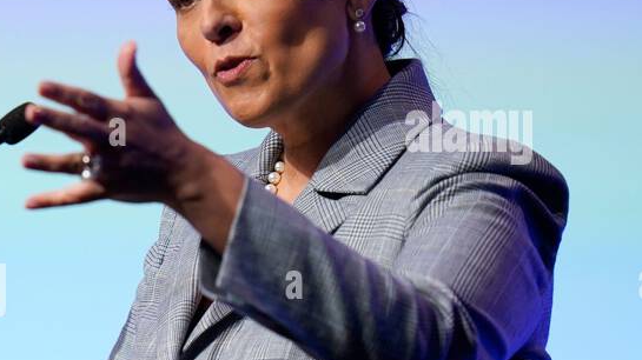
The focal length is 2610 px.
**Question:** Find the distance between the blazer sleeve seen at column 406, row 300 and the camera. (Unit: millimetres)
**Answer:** 1973 mm.

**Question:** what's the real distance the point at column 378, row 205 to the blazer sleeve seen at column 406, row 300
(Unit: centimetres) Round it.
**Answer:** 29 cm.

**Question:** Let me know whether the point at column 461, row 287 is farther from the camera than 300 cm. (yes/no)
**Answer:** No.

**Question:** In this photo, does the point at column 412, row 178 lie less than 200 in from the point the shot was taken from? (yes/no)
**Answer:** Yes.

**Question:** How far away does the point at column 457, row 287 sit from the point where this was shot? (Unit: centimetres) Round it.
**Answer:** 206 cm.

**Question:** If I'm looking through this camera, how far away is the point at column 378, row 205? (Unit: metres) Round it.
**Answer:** 2.25 m.

